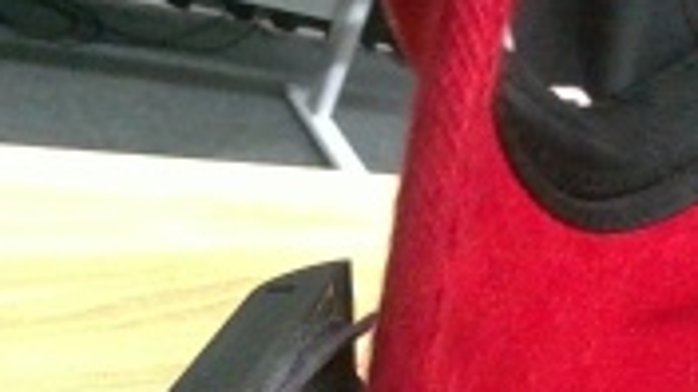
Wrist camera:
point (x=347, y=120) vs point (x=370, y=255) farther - Point (x=347, y=120)
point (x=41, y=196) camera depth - 17.1 in
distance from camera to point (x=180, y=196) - 18.6 in
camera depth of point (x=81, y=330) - 14.4 in
